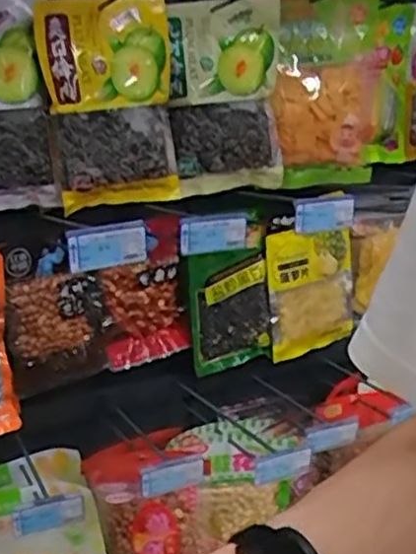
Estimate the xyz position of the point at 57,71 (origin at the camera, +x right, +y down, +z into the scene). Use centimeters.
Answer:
(-19.4, -26.4, 91.3)

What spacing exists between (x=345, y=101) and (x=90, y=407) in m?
0.635

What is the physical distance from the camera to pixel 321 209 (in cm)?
89.2

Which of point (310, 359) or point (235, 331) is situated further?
point (310, 359)

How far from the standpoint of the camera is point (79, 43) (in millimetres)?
909

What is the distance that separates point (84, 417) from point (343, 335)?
1.593ft

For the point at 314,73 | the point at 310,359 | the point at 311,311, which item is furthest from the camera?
the point at 310,359

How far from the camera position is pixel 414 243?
38.9cm

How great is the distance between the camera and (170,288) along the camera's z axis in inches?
43.82

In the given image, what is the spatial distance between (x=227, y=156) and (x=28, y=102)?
0.307 metres

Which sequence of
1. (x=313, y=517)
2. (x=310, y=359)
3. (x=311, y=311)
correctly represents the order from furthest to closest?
1. (x=310, y=359)
2. (x=311, y=311)
3. (x=313, y=517)

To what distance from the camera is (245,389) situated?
51.22 inches

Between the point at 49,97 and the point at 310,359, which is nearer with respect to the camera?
the point at 49,97

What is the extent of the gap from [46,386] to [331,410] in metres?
0.474

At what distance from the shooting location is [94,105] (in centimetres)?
94.6

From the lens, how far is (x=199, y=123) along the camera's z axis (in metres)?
1.049

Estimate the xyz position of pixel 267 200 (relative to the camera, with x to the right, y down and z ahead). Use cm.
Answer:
(9.4, -12.0, 113.0)

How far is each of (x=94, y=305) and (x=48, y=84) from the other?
32.4cm

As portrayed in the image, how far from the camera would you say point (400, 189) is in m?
1.291

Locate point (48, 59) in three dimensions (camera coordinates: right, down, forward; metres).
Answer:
(-0.203, -0.276, 0.905)

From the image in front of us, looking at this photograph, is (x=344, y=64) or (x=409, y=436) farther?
(x=344, y=64)

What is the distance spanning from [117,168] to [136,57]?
147mm

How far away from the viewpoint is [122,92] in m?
0.961
